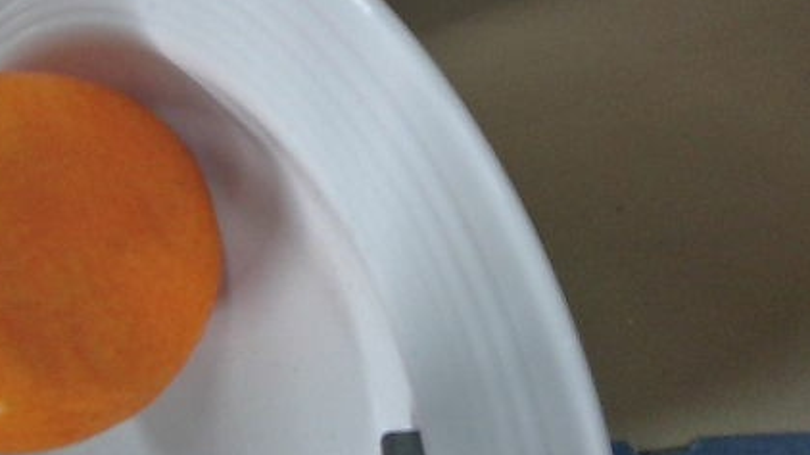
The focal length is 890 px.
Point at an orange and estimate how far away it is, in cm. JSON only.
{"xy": [6, 244], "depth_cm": 14.0}
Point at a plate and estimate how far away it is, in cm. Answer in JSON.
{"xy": [394, 300], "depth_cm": 12.6}
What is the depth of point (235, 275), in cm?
17.9
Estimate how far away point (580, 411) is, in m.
0.109
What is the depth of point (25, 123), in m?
0.152
